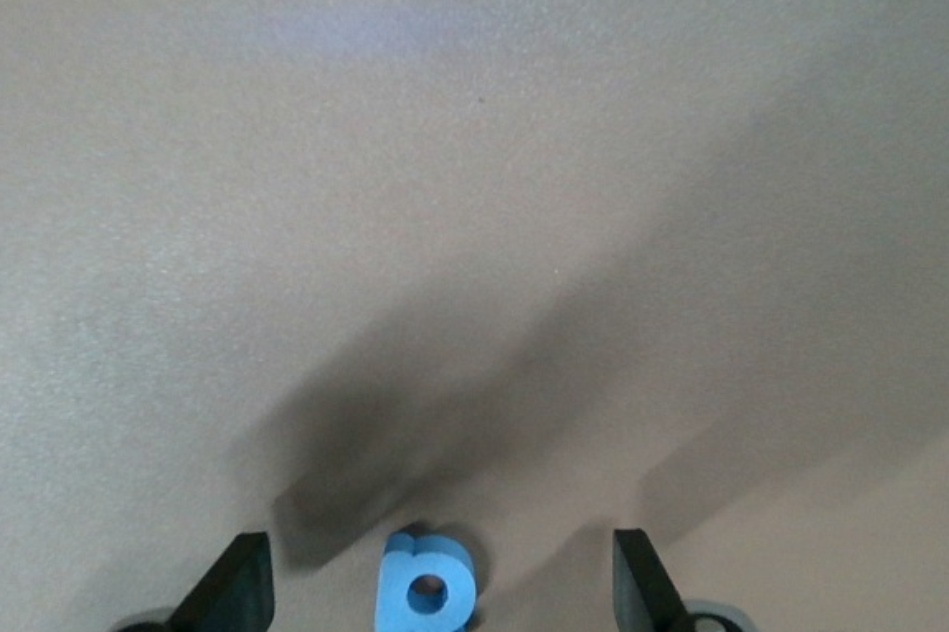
(1) How far left or right should I steer the arm to line up with the small blue lower-case letter at (424, 594), in mm? Answer in JSON. Count left as positive.
Solution: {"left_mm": 4}
